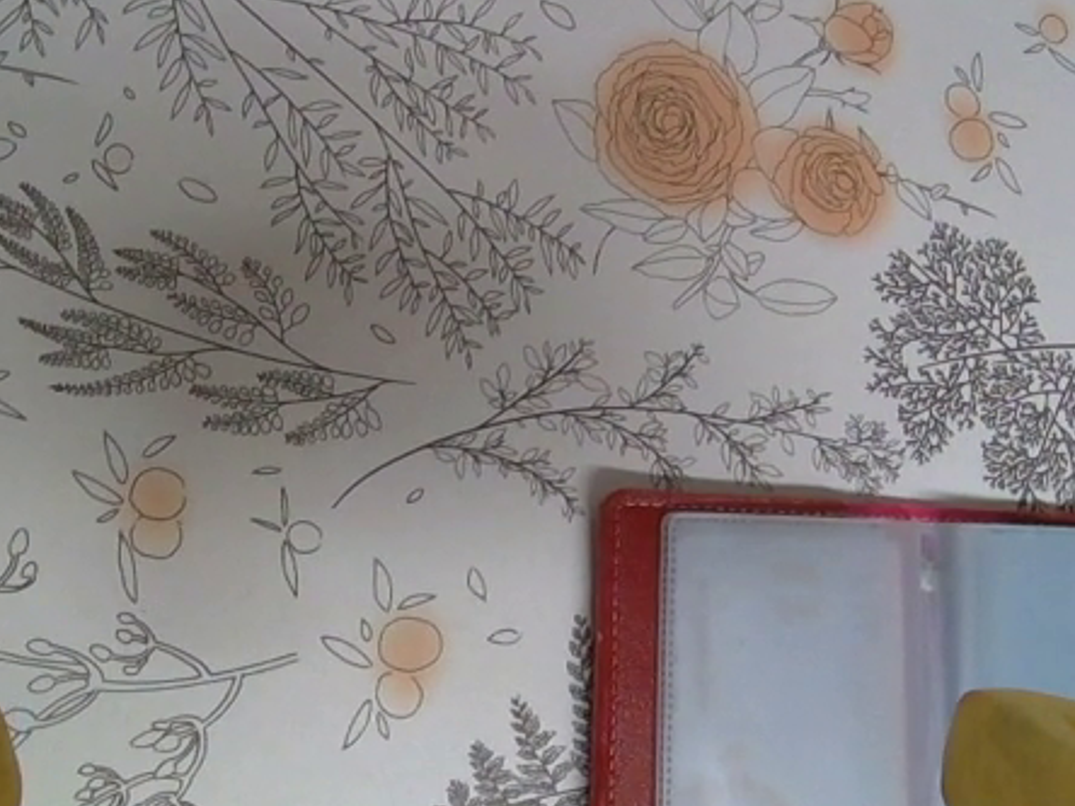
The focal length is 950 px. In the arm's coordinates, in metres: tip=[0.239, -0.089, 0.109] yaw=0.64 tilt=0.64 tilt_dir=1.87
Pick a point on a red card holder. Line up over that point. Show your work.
Red card holder: at (630, 526)
Going straight down, the gripper lands at: (358, 635)
Offset right in the picture ≈ 0.058 m
Offset up in the picture ≈ 0.021 m
Picture right, in the arm's axes = (cos(yaw), sin(yaw)) = (cos(0.64), sin(0.64)) = (0.802, 0.597)
Picture up, in the arm's axes = (-sin(yaw), cos(yaw)) = (-0.597, 0.802)
Move = offset right × picture right + offset up × picture up = 0.058 × (0.802, 0.597) + 0.021 × (-0.597, 0.802) = (0.034, 0.051) m
New position = tip + move = (0.239, -0.089) + (0.034, 0.051) = (0.273, -0.038) m
Length of the move = √(0.034² + 0.051²) = 0.061 m
Lined up before moving (within 0.02 m)? 0.061 ≥ 0.02, so no
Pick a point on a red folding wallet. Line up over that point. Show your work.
Red folding wallet: at (790, 647)
Going straight down, the gripper lands at: (358, 635)
Offset right in the picture ≈ 0.094 m
Offset up in the picture ≈ -0.006 m
Picture right, in the arm's axes = (cos(yaw), sin(yaw)) = (cos(0.64), sin(0.64)) = (0.802, 0.597)
Picture up, in the arm's axes = (-sin(yaw), cos(yaw)) = (-0.597, 0.802)
Move = offset right × picture right + offset up × picture up = 0.094 × (0.802, 0.597) + (-0.006) × (-0.597, 0.802) = (0.079, 0.051) m
New position = tip + move = (0.239, -0.089) + (0.079, 0.051) = (0.318, -0.038) m
Length of the move = √(0.079² + 0.051²) = 0.094 m
Lined up before moving (within 0.02 m)? 0.094 ≥ 0.02, so no
